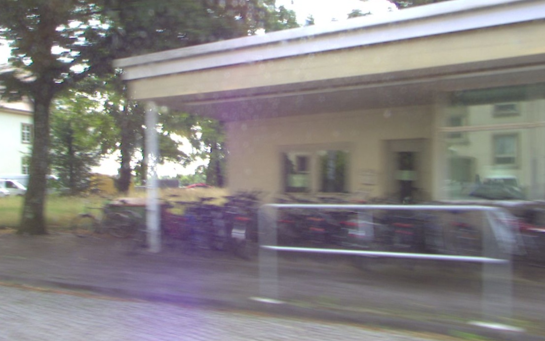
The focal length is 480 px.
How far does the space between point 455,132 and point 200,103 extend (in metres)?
4.83

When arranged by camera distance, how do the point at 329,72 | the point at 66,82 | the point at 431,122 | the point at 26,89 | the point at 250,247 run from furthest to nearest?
the point at 66,82, the point at 26,89, the point at 431,122, the point at 250,247, the point at 329,72

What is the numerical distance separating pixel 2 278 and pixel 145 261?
244 centimetres

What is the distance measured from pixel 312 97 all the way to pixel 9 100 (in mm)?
8827

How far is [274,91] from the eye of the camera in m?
9.07

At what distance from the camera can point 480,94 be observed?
981 cm

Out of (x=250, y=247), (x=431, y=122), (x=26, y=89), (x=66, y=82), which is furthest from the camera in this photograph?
(x=66, y=82)

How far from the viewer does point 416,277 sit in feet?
23.7

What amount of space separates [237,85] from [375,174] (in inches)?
179

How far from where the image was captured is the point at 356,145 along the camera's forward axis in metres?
12.0

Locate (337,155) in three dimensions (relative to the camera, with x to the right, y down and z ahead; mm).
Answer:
(2615, -578, 20659)

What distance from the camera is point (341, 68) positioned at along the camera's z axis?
26.4 feet

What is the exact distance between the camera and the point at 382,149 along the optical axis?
38.6ft

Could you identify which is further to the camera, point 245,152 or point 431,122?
point 245,152

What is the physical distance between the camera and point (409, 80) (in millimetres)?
8247

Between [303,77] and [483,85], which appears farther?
[483,85]

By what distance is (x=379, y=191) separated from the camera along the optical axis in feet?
38.7

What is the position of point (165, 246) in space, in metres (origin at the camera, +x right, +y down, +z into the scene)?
(-2.32, 1.59, 10.28)

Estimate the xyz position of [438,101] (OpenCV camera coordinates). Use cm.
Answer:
(353, -143, 1114)

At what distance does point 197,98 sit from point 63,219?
781 cm

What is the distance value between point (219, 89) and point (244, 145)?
170 inches

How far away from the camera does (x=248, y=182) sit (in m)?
13.1

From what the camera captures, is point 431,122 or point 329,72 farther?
point 431,122
